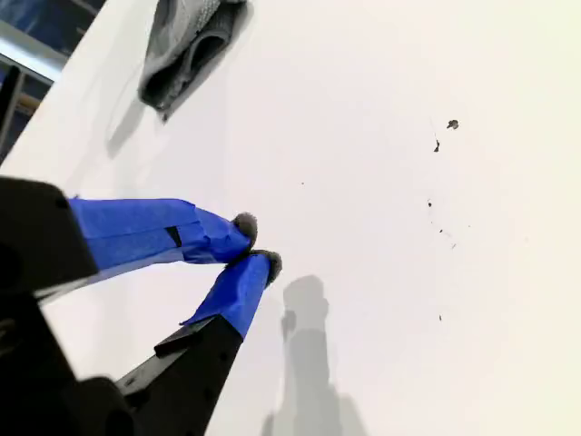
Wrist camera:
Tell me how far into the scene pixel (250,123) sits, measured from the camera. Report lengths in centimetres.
23.2 cm from the camera.
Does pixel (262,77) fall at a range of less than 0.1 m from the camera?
no
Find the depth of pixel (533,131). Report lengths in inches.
The depth is 5.1 in.
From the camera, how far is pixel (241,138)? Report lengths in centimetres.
It's about 23.3 cm away.
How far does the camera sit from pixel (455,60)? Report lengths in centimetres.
The depth is 15.7 cm.
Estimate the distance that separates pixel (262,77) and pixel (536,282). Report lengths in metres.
About 0.182 m apart.
